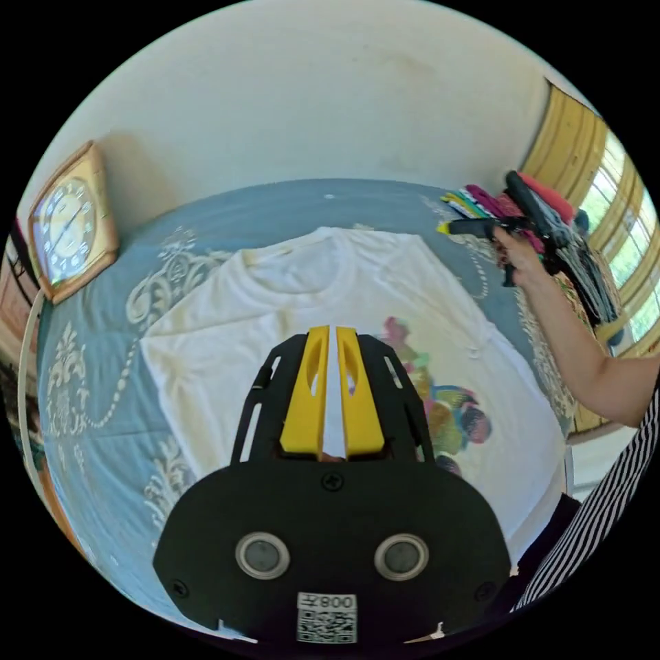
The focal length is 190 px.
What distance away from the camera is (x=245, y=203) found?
40.4 centimetres

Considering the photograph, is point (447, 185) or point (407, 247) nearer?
point (407, 247)

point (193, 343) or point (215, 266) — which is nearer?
point (193, 343)

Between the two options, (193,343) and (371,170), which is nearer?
(193,343)

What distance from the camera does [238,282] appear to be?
284mm

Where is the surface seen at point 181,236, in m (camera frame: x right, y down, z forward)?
(-0.349, -0.227, 0.330)

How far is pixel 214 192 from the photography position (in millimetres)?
414

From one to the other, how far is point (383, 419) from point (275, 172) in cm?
68.3

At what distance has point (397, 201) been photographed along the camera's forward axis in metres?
0.506

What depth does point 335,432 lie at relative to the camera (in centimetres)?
21.2

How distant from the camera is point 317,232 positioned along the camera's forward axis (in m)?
0.357

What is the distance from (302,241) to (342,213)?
0.166m

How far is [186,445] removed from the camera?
171 mm

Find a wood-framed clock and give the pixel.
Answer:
(69,223)

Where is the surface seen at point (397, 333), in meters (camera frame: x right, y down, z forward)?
(0.098, -0.002, 0.283)

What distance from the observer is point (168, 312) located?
0.244m

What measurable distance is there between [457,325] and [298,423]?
0.337 meters

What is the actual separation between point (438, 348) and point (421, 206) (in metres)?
0.534
